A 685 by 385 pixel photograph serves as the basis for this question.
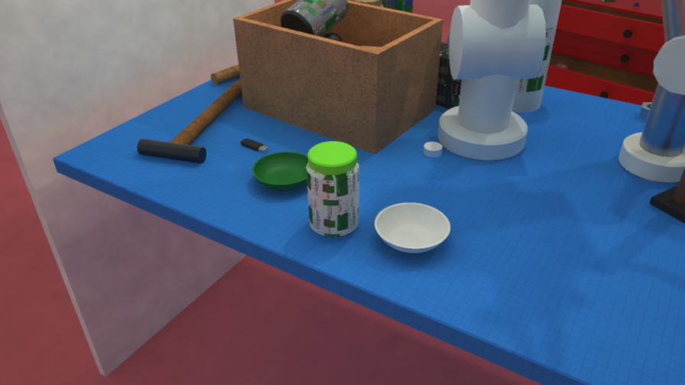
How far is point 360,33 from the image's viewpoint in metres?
1.067

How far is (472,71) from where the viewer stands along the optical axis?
0.843m

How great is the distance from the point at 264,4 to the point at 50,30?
0.568 m

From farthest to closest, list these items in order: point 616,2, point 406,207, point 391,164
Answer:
point 616,2 > point 391,164 > point 406,207

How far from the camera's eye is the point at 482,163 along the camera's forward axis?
90.0 cm

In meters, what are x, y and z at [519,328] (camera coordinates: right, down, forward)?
(0.192, 0.148, 0.617)

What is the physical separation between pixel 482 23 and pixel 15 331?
131.6 cm

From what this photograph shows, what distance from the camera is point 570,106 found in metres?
1.066

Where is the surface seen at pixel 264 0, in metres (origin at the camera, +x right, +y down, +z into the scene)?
(-0.189, -0.470, 1.387)

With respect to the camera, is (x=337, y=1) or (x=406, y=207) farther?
(x=337, y=1)

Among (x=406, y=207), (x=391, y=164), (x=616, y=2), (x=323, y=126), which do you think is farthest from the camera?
(x=616, y=2)

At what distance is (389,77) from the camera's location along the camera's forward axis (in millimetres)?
883

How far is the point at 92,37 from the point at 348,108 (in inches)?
19.25

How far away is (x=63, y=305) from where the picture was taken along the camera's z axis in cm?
148.5

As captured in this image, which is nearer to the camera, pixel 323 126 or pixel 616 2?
pixel 323 126

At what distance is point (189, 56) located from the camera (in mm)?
1229

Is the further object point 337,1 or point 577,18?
point 577,18

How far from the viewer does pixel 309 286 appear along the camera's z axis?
1536mm

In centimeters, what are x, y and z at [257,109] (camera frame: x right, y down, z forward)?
(-15.8, -15.4, 105.6)

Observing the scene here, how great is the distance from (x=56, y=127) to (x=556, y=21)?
0.891 meters

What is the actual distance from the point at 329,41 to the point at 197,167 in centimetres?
28.7

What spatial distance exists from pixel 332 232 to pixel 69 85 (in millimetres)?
594

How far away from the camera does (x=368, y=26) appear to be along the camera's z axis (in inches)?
41.26
